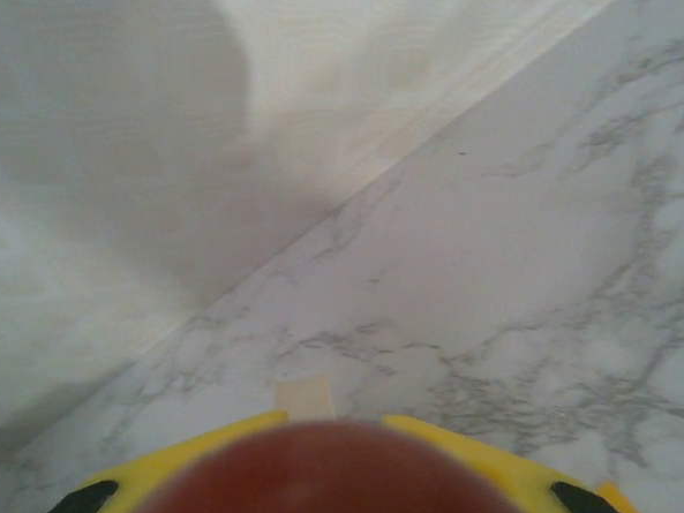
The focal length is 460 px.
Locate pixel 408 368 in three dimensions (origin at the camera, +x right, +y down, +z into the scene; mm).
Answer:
(34, 57, 231)

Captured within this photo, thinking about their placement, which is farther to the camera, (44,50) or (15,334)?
(15,334)

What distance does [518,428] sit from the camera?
0.190 metres

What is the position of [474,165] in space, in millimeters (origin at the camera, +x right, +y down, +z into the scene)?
(72, -50, 249)

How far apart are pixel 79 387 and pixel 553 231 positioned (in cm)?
40.7

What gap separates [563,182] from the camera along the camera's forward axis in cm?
21.6

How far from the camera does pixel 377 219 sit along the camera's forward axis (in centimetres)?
27.8

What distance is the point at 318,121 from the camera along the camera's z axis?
0.799ft

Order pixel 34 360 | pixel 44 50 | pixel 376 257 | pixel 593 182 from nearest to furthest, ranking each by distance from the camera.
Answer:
pixel 44 50 → pixel 593 182 → pixel 376 257 → pixel 34 360

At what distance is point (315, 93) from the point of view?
0.229 meters

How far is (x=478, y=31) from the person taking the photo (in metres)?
0.227

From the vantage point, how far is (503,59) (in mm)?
244

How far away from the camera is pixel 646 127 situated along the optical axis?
20.2 centimetres

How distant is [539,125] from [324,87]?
4.39 inches

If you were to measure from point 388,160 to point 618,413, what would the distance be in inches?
7.01

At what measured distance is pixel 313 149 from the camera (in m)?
0.258

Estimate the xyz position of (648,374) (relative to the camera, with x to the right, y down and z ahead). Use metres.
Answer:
(0.115, 0.044, 0.170)

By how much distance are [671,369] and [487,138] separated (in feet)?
0.464

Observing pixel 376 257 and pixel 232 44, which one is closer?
pixel 232 44

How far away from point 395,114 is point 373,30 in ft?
0.172

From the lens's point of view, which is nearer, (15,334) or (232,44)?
(232,44)

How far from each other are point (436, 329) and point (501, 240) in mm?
54

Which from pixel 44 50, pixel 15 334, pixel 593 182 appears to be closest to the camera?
pixel 44 50
